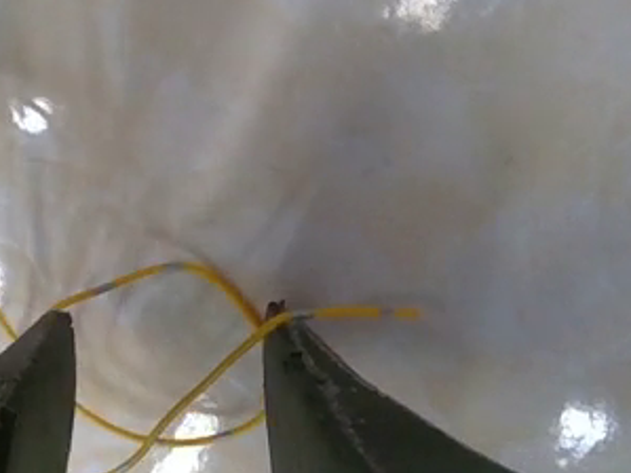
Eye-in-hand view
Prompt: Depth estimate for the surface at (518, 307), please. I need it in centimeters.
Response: roughly 14.1 centimeters

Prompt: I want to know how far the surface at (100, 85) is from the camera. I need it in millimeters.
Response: roughly 147 millimeters

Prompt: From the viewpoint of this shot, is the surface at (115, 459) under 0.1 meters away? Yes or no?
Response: no

